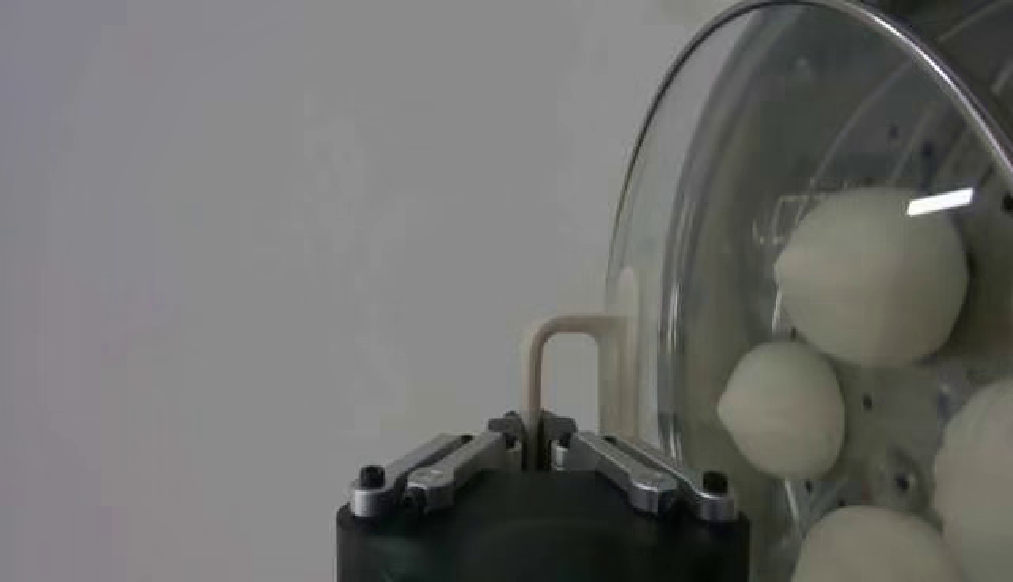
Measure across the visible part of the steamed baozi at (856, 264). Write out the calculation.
Actual size ≈ 8.0 cm
Opposite edges: (797, 223), (951, 330)
Size in pixels = √((951 - 797)² + (330 - 223)²) = 188 px
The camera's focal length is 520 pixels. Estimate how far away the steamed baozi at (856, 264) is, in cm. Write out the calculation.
Depth = focal length · actual size / size in pixels = 520 · 8.0 / 188 = 22.1 cm
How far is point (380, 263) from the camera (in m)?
0.513
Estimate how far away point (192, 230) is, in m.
0.505
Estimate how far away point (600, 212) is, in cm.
50.0
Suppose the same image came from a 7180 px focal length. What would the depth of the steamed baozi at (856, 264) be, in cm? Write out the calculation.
Depth = focal length · actual size / size in pixels = 7180 · 8.0 / 188 = 305.5 cm
